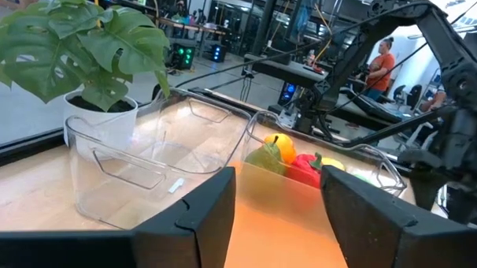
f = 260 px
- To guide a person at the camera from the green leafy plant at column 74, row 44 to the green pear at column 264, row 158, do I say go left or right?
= right
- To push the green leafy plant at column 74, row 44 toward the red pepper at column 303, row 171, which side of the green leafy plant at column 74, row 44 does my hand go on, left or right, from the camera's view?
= left
